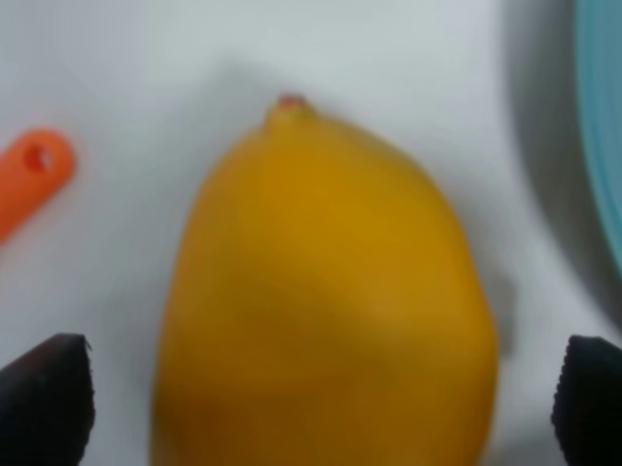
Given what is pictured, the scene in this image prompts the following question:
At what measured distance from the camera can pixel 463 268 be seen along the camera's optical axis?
0.103m

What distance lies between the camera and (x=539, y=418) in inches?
5.86

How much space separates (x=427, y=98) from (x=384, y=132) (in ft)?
0.040

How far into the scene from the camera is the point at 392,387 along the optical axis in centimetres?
9.9

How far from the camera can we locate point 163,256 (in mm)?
150

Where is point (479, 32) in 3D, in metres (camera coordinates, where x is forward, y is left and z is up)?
(0.131, -0.036, 0.044)

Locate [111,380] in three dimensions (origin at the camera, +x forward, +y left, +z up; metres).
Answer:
(0.160, 0.054, -0.039)

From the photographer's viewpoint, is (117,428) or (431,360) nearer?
(431,360)

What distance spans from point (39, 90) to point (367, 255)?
9.7 centimetres

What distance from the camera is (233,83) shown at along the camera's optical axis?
0.139 metres

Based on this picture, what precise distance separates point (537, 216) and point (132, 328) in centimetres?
10.5

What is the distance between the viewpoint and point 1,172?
142 mm

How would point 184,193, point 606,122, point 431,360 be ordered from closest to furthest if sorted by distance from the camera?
point 431,360, point 606,122, point 184,193

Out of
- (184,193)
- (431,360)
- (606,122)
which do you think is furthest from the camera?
(184,193)

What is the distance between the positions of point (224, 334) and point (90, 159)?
0.070 meters

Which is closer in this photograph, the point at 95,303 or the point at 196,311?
the point at 196,311

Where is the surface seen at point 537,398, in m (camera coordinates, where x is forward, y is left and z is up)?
(0.148, -0.056, -0.041)

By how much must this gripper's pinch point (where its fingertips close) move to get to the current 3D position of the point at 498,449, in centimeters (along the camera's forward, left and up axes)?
(3.2, -4.4, -2.5)

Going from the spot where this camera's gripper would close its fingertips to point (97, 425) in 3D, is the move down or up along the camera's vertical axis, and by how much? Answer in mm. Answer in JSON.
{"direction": "down", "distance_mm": 22}

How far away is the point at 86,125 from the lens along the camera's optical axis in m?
0.145

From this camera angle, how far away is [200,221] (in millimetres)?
104

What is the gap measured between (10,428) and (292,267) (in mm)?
50

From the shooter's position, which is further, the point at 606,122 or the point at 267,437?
the point at 606,122

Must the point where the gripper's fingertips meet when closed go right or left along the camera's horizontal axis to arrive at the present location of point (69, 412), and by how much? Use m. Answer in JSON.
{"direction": "left", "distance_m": 0.048}

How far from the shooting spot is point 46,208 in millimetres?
151

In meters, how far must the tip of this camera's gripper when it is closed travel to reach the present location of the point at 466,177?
0.057

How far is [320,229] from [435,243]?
0.020 metres
